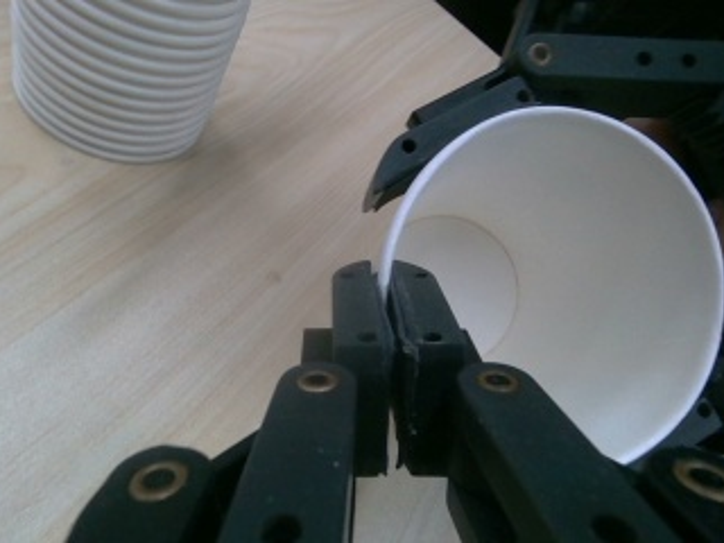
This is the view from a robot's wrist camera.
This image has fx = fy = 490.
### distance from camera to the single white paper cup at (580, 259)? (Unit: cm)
Along the camera's viewing axis, the single white paper cup at (580, 259) is 10.9 cm out.

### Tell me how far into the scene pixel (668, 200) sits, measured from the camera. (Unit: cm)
Pixel (668, 200) appears at a camera distance of 9.3 cm.

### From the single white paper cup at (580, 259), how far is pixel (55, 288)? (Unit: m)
The direct distance between the single white paper cup at (580, 259) and pixel (55, 288) works out to 0.146 m.

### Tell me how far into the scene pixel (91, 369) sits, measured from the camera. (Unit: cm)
Measured from the camera, pixel (91, 369) is 13.9 cm away.

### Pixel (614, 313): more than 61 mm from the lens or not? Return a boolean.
True

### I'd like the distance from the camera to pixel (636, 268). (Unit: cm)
Pixel (636, 268) appears at a camera distance of 10.0 cm.

